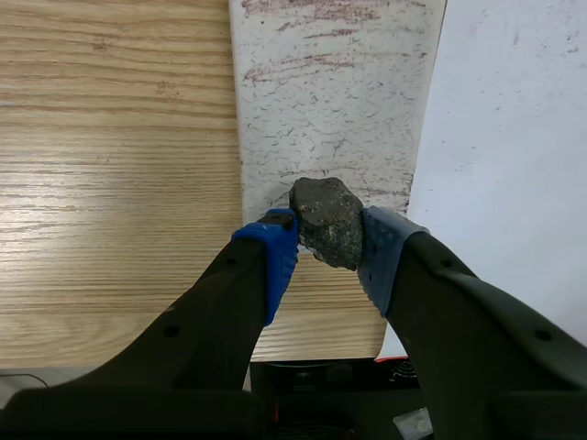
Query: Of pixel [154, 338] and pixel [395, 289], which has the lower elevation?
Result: pixel [395, 289]
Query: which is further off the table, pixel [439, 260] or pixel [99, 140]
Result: pixel [439, 260]
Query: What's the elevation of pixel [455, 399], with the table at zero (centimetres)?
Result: about 7 cm
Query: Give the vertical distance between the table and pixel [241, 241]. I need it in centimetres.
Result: about 3 cm
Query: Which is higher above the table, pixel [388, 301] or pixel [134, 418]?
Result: pixel [134, 418]
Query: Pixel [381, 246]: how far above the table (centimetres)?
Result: about 3 cm
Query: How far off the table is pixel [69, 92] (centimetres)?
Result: about 0 cm
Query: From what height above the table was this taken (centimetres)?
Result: about 13 cm
